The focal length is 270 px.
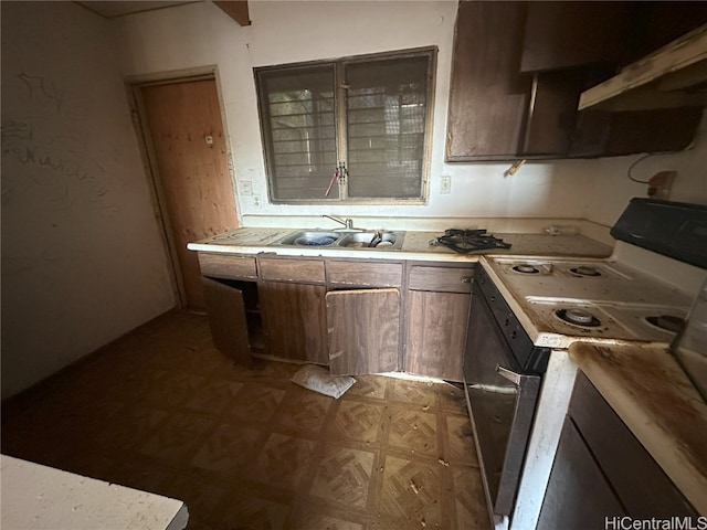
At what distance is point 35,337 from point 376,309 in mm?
2229

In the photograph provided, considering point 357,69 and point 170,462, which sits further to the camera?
point 357,69

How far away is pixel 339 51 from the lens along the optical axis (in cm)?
181

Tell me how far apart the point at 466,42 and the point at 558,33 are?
1.25ft

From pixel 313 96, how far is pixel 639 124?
1.78 m

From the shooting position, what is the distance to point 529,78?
1.34 meters

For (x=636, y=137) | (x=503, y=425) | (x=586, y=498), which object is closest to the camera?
(x=586, y=498)

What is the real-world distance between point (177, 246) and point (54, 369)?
4.08ft

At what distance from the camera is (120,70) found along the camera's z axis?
2.22 metres

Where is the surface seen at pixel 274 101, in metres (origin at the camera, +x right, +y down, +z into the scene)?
(-0.59, -1.22, 2.03)

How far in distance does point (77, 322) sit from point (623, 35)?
3529 mm

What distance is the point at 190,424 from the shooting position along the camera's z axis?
4.97ft

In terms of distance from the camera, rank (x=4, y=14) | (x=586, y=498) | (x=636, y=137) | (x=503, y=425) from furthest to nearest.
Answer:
(x=4, y=14) → (x=636, y=137) → (x=503, y=425) → (x=586, y=498)

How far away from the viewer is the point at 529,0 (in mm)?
1204

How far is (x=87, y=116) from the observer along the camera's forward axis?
6.60 ft

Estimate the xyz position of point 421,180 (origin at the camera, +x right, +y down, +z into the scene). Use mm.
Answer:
(477, -593, 1918)

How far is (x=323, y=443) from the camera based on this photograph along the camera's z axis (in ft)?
4.57

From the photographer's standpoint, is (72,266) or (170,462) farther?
(72,266)

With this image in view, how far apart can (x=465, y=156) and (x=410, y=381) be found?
142cm

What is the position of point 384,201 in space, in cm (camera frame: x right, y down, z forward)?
(23, -47, 200)

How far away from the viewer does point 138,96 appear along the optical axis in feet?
7.54

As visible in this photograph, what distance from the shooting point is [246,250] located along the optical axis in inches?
67.6

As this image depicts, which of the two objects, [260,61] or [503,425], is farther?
[260,61]
